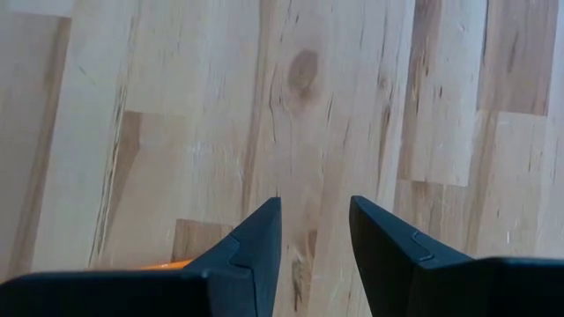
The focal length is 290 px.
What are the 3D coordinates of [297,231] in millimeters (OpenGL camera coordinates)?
(6, -44, -177)

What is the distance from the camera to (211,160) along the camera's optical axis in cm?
18.1

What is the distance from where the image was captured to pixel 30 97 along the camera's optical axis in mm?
185

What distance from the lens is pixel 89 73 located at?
18.5 centimetres

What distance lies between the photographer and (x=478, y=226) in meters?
0.175

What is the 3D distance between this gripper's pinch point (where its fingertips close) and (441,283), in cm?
6.1

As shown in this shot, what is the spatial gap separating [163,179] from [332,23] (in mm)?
147

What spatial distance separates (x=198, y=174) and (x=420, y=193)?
0.139 meters

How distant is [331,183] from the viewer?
0.584ft

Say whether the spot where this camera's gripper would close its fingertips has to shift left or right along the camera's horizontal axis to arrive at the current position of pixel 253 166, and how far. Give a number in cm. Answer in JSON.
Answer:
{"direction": "left", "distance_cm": 3.2}

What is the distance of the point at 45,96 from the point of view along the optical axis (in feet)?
0.608

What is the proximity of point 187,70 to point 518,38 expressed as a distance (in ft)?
0.696

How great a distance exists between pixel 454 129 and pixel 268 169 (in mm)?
119

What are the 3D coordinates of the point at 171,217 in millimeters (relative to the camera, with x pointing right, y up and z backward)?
(-73, -36, -179)

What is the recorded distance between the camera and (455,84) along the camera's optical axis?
0.180 meters

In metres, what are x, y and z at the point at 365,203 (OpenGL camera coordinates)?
(0.026, -0.015, -0.097)

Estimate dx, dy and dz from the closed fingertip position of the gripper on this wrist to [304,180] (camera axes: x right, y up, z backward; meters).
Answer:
(0.000, 0.006, -0.069)

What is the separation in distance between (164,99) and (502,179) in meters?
0.218

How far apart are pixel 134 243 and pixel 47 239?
0.186 ft

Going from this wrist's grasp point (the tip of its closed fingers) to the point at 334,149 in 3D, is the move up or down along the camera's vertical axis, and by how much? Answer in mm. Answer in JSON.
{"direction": "up", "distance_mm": 25}

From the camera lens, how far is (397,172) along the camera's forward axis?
0.177 m

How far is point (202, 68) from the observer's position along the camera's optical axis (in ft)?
0.603
